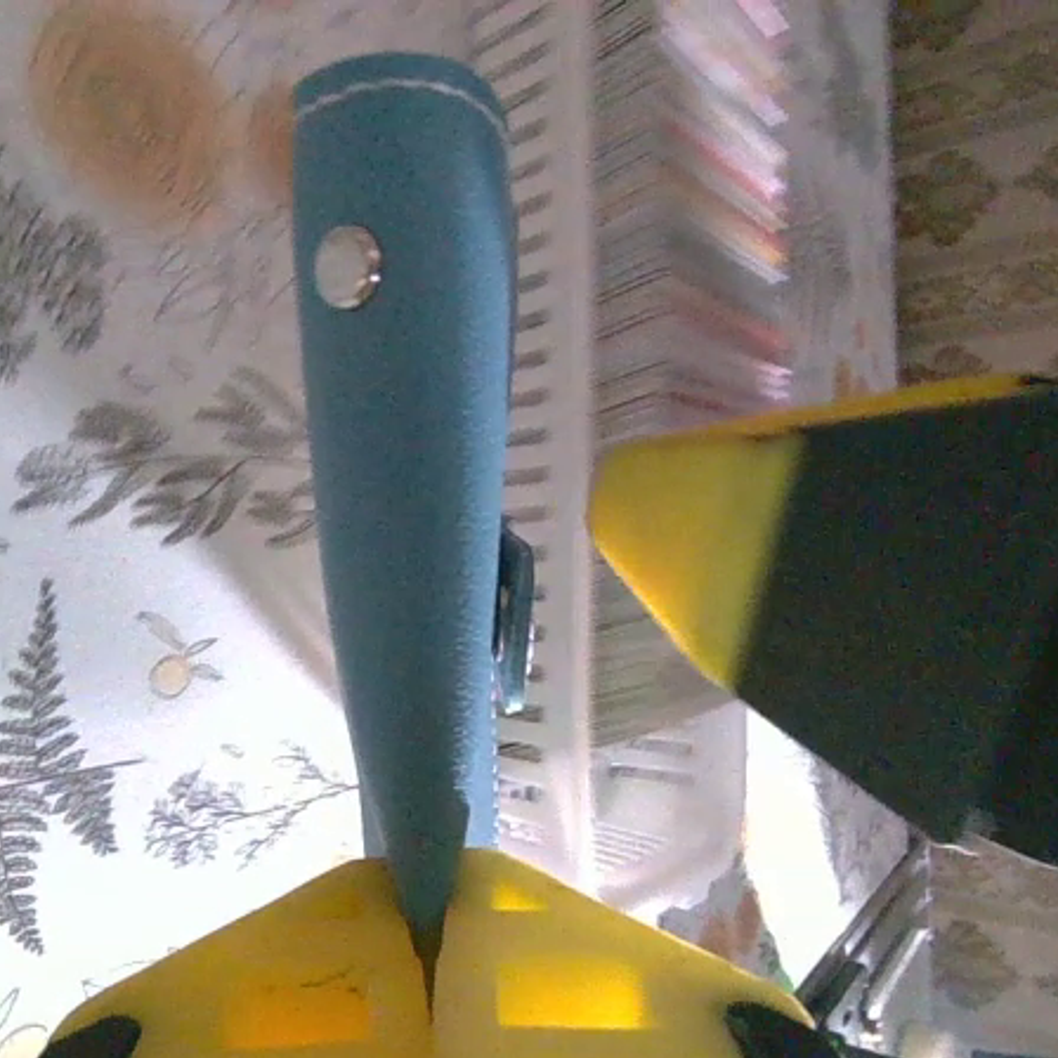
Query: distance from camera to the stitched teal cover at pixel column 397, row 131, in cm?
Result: About 7.2 cm
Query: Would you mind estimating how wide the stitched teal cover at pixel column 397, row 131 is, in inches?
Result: About 0.6 in
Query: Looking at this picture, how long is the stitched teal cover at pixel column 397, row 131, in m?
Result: About 0.071 m
